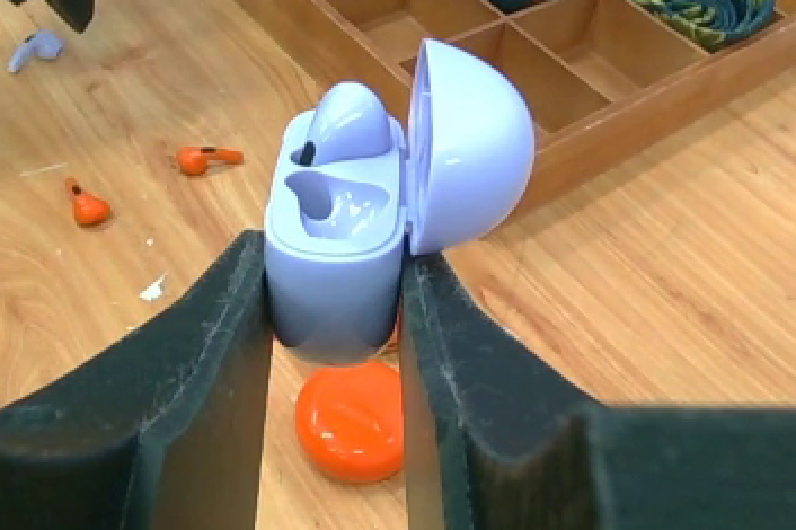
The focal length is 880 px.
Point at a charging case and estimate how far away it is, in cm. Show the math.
Location: (343, 219)
Edges: (271, 301), (493, 71)
Size in pixels = sqrt((493 - 271)^2 + (301 - 71)^2) = 320 px
True size: about 4.6 cm
Distance = focal length * true size / size in pixels = 880 * 4.6 / 320 = 12.6 cm
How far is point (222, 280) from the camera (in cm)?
11.9
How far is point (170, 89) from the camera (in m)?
0.49
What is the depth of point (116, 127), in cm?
45.8
